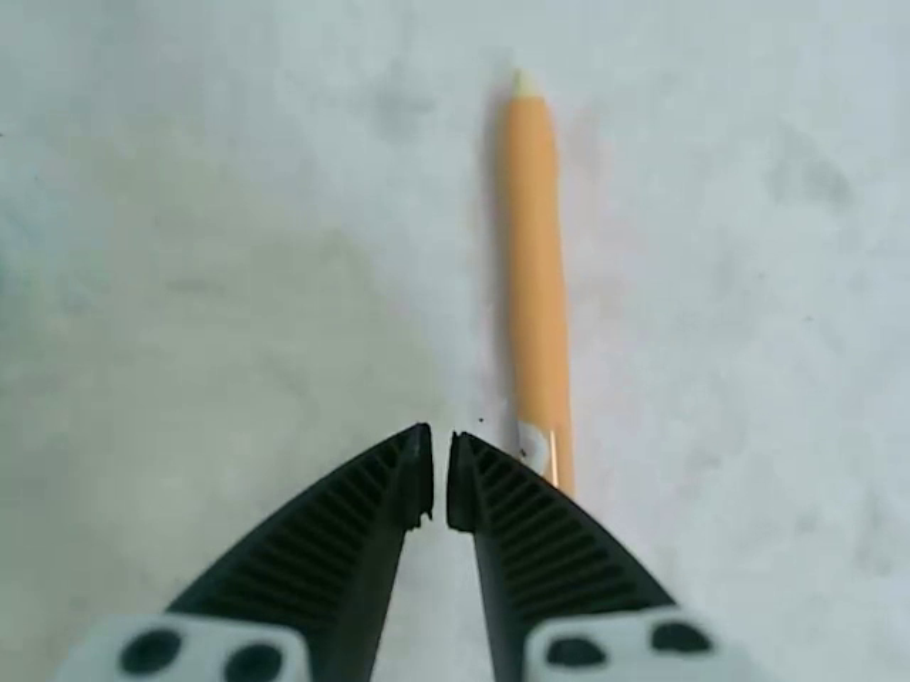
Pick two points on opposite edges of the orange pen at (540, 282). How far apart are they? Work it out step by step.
Real size ≈ 1.2 cm
Edge pixels: (509, 284), (563, 281)
Size in the image = sqrt((563 - 509)^2 + (284 - 281)^2) = 54 px
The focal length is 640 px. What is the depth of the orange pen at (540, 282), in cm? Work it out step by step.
Depth = focal length * real size / size in the image = 640 * 1.2 / 54 = 14.2 cm
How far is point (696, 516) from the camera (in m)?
0.152
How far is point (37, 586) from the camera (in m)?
0.154
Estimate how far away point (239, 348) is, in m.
0.146
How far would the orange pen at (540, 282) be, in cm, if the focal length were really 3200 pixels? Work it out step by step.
Depth = focal length * real size / size in the image = 3200 * 1.2 / 54 = 71.1 cm
